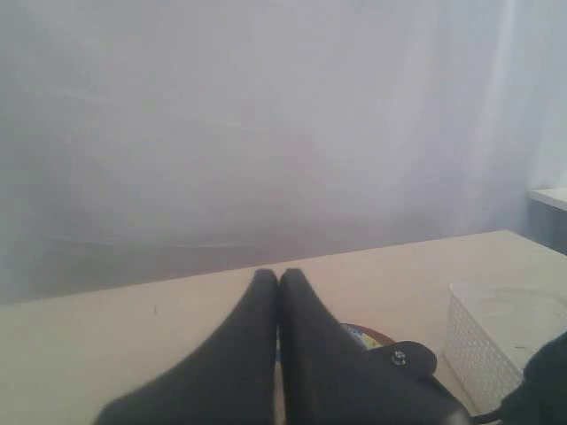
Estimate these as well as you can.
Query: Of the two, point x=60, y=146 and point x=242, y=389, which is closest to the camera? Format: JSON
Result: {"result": "point x=242, y=389"}
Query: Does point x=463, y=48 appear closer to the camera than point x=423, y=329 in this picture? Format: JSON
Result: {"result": false}
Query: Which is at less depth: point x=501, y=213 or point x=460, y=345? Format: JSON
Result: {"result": "point x=460, y=345"}
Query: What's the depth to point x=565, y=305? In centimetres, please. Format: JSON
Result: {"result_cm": 55.2}
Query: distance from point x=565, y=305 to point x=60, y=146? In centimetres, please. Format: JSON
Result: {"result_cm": 73.4}
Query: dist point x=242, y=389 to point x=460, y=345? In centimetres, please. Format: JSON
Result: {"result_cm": 49.7}
